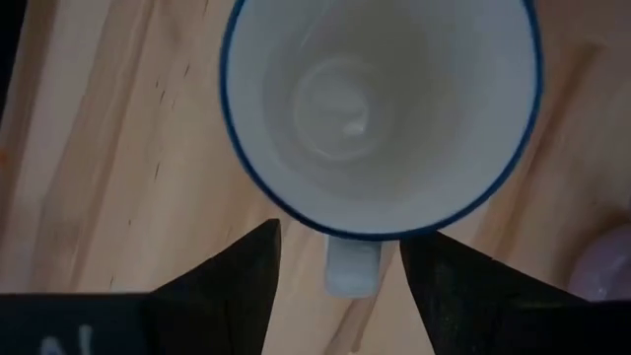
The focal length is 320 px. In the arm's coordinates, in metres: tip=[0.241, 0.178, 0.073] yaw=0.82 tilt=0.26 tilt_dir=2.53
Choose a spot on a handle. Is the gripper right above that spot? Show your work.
Handle: at (353, 255)
Going straight down, the gripper lands at: (347, 236)
Gap right in the image: about 0.001 m
Gap up in the image: about -0.003 m
Image right, in the arm's axes = (cos(yaw), sin(yaw)) = (cos(0.82), sin(0.82)) = (0.682, 0.731)
Image up, in the arm's axes = (-sin(yaw), cos(yaw)) = (-0.731, 0.682)
Move = gap right * image right + gap up * image up = 0.001 * (0.682, 0.731) + (-0.003) * (-0.731, 0.682) = (0.003, -0.001) m
Target = tip + move = (0.241, 0.178) + (0.003, -0.001) = (0.244, 0.177) m
Length of the move = sqrt(0.003^2 + (-0.001)^2) = 0.003 m
Lined up (within 0.02 m)? 0.003 < 0.02, so yes
